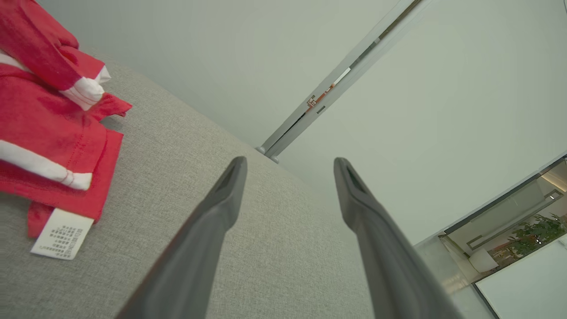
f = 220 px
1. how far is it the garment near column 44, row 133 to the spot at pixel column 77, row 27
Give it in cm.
From the garment near column 44, row 133 to the spot at pixel column 77, row 27 it is 66.7 cm.
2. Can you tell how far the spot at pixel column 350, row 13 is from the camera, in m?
The spot at pixel column 350, row 13 is at a depth of 0.585 m.
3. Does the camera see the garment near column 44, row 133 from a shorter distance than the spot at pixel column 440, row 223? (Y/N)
Y
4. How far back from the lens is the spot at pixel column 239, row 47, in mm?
From the lens, the spot at pixel column 239, row 47 is about 614 mm away.
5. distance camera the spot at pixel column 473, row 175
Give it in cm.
The spot at pixel column 473, row 175 sits 92.4 cm from the camera.
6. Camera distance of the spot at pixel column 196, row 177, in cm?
In this image, the depth of the spot at pixel column 196, row 177 is roughly 28.5 cm.
